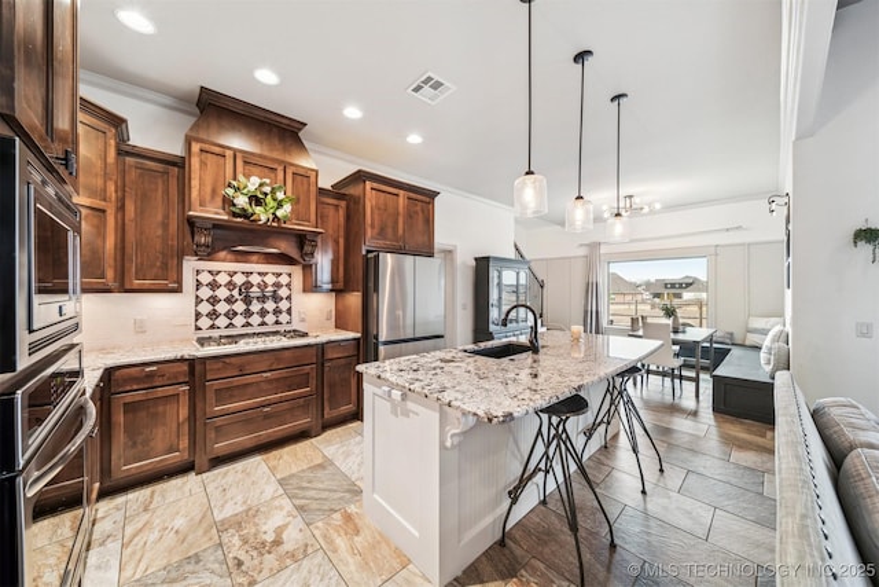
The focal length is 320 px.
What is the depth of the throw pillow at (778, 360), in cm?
293.8
